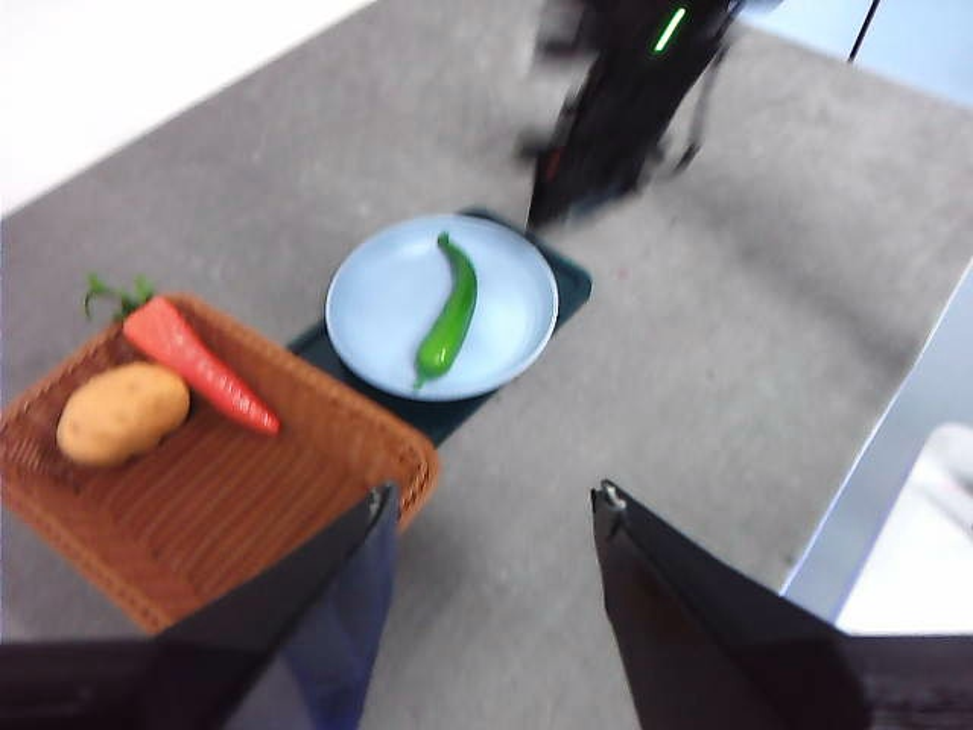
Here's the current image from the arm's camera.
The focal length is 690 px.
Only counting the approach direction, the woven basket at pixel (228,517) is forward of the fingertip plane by 31.8 cm.
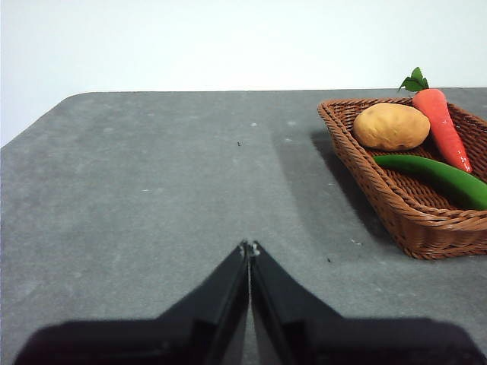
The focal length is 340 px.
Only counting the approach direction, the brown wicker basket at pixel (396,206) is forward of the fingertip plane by 13.7 cm.
